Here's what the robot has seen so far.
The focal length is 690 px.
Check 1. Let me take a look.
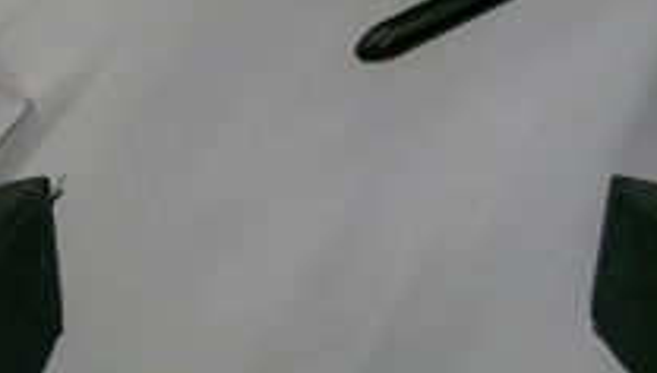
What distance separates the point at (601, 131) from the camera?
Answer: 22.6 centimeters.
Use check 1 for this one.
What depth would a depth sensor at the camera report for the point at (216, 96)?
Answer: 25.5 centimeters.
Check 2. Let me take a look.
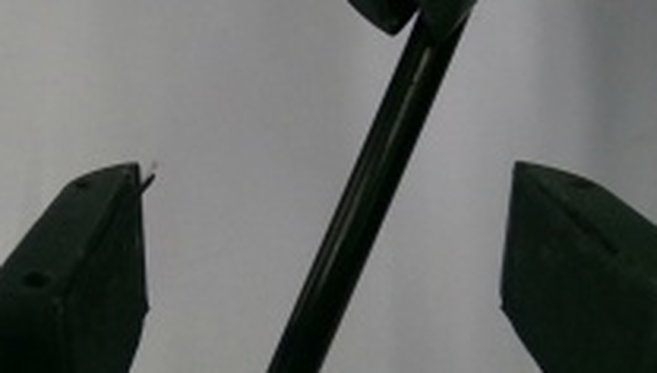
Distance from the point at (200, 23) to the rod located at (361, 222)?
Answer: 15.5 centimeters.
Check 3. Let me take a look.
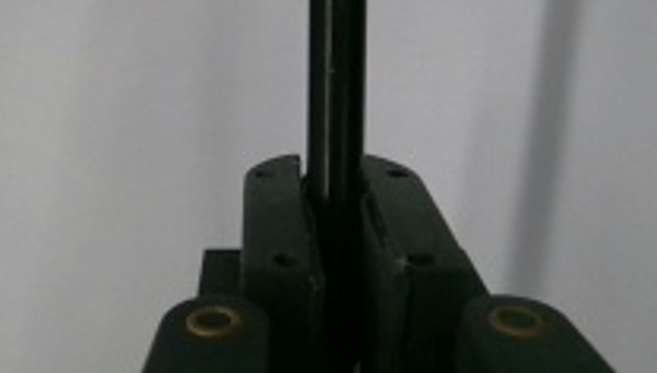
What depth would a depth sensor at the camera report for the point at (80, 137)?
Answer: 20.8 centimeters.
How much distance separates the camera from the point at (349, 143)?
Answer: 8.3 centimeters.
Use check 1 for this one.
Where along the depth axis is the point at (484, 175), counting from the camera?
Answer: 22.4 centimeters.
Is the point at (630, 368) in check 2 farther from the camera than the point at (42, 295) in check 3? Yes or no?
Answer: No.
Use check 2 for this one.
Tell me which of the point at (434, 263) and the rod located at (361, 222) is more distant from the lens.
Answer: The point at (434, 263).
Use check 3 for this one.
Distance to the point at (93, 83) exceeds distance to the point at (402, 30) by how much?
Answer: 3.1 centimeters.
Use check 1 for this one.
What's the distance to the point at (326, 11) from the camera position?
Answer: 27.0 centimeters.
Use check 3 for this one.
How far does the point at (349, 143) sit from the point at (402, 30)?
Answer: 10.4 centimeters.
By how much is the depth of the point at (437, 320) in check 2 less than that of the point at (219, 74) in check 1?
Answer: 7.3 centimeters.
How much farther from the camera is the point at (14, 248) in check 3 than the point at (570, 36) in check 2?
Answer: 2.9 centimeters.
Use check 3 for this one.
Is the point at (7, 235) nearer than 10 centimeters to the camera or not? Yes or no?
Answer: No.
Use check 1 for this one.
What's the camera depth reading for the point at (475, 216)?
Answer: 21.7 centimeters.
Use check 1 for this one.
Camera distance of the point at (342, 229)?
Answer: 21.9 centimeters.
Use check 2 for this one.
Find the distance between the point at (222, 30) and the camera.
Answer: 23.3 centimeters.
